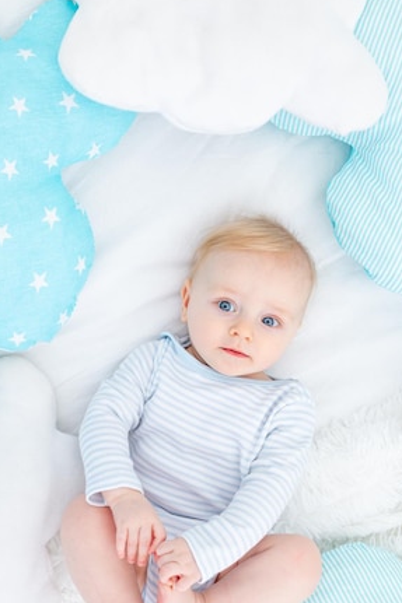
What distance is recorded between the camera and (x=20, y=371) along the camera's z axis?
1283 millimetres

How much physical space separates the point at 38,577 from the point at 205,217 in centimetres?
54

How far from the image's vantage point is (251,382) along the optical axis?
51.6 inches

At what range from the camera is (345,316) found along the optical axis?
54.8 inches

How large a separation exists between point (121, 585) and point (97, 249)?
1.48ft

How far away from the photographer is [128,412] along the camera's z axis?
50.3 inches

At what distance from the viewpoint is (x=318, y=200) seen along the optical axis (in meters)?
1.36

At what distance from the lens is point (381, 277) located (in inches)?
51.2

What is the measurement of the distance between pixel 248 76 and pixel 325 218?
0.32 metres

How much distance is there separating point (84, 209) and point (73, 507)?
40 centimetres

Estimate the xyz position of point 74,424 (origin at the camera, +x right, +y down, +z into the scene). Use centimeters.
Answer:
(-18, 18, 136)

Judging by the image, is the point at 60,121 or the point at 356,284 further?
the point at 356,284

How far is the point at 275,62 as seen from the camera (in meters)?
1.12

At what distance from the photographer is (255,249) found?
1.27 metres

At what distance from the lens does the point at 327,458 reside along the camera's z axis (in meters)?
1.36

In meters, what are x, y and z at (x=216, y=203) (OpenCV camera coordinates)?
(0.02, -0.14, 1.34)

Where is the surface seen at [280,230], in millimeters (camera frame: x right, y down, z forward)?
(110, -99, 1310)

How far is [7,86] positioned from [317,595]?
2.60 ft

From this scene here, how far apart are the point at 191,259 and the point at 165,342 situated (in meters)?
0.12
